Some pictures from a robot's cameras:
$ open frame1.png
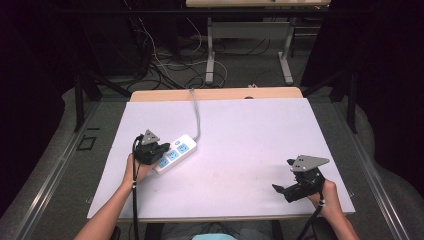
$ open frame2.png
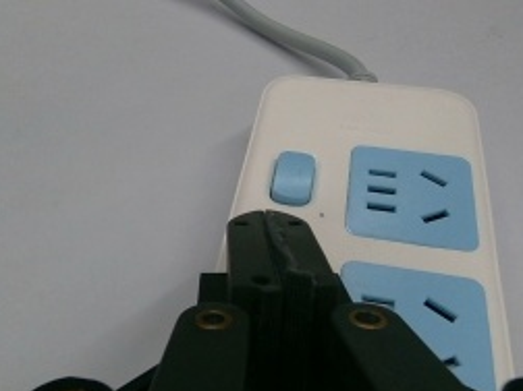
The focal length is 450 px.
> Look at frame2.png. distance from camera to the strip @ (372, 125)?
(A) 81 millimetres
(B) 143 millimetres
B
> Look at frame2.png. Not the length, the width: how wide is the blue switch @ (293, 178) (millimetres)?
11 millimetres
